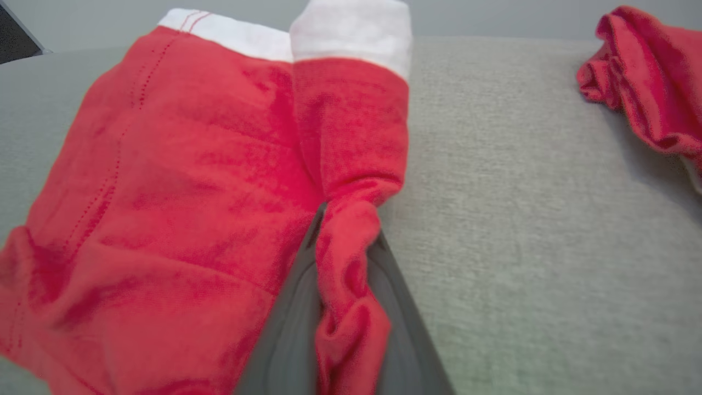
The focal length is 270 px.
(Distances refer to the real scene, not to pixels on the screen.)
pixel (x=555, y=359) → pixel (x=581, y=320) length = 0.017 meters
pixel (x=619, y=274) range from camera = 0.094 meters
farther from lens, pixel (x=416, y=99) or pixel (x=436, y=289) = pixel (x=416, y=99)
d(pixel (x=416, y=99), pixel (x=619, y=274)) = 0.131 meters
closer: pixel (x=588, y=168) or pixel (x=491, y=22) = pixel (x=588, y=168)
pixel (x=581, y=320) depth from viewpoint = 0.086 meters
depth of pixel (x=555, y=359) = 0.081 meters
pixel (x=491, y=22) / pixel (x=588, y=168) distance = 0.466 meters
